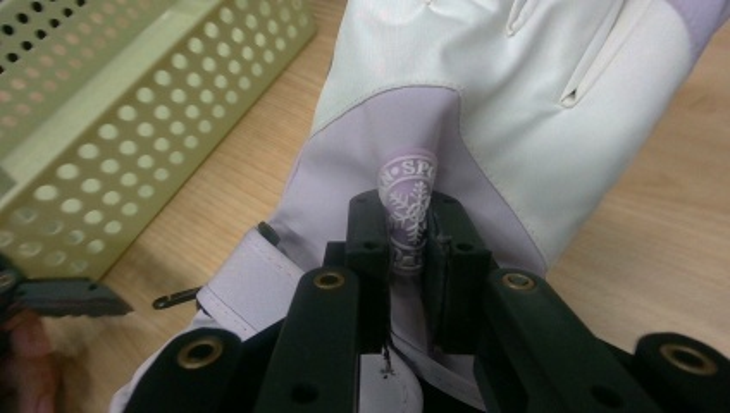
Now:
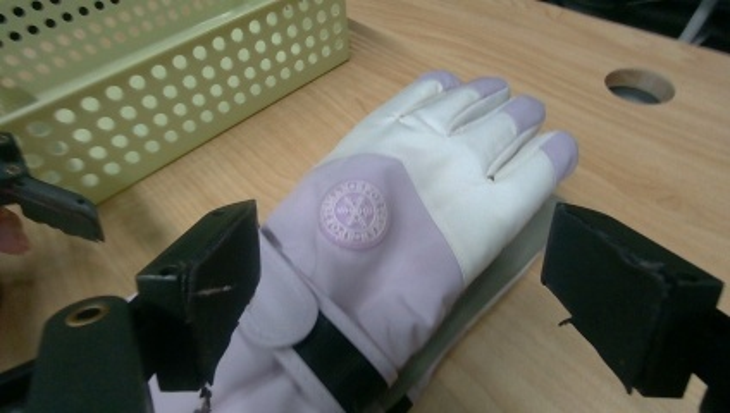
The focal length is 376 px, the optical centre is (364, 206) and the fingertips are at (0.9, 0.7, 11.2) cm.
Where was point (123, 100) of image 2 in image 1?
[100, 155]
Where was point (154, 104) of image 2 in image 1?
[133, 148]
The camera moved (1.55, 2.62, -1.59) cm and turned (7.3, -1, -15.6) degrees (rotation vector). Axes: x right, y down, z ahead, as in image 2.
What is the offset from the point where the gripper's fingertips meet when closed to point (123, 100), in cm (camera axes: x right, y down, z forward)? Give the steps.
Match in image 1: (100, 155)
Lens distortion: small
With the camera's turn undone = (100, 155) rotated by (-7.3, 1, 15.6) degrees = (131, 137)
Parallax in y = 137 - 100 = 37 px
Pixels from centre = 137 - 206 = -69 px
Depth = (focal length × move down - pixels from centre × move ahead) / parallax = (376 × 2.62 - (-69) × (-1.59)) / 37 = (985.12 - 109.71) / 37 = 875.41 / 37 = 23.7 cm
Right of the camera ≈ -15.4 cm
Down from the camera ≈ -6.7 cm
From the fingertips = (right, down, depth) - fingertips = (-15.4, -6.7, 23.7) - (0.9, 0.7, 11.2) = (-16.3, -7.4, 12.5) cm
Between the fingers? no
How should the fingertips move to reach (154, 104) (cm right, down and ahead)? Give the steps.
Match in image 1: (133, 148)
Lens distortion: small
With the camera's turn undone = (133, 148) rotated by (-7.3, 1, 15.6) degrees = (164, 139)
Parallax in y = 139 - 104 = 35 px
Pixels from centre = 139 - 206 = -67 px
Depth = (focal length × move down - pixels from centre × move ahead) / parallax = (376 × 2.62 - (-67) × (-1.59)) / 35 = (985.12 - 106.53) / 35 = 878.59 / 35 = 25.1 cm
Right of the camera ≈ -14.2 cm
Down from the camera ≈ -6.9 cm
From the fingertips = (right, down, depth) - fingertips = (-14.2, -6.9, 25.1) - (0.9, 0.7, 11.2) = (-15.1, -7.6, 13.9) cm
Between the fingers? no
